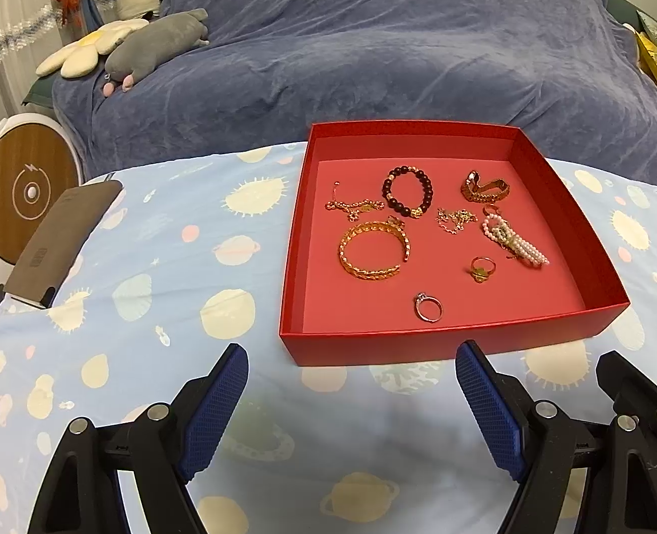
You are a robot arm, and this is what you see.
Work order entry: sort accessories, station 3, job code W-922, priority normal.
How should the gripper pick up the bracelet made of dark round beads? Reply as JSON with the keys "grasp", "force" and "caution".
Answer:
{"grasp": "pinch one side of the beaded loop from above", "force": "light", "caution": "lift slowly and avoid catching the chain lying nearby"}
What is the Euclidean distance between the printed tablecloth seen at (150,311) and the blue sofa cover seen at (377,53)? In cm, please.
Answer:
74.8
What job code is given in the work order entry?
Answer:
W-922
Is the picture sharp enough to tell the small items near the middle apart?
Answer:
Yes, it's fairly sharp
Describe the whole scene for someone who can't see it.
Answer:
An open red box holding several pieces of jewellery, including bracelets, rings and chains, sits on a light blue cloth printed with pale shapes. Two black gripper fingers with blue pads reach in from the bottom of the view. Behind the cloth is a seat covered in blue-grey fabric with a grey plush toy and a flower-shaped cushion, and a brown, flat object lies at the left.
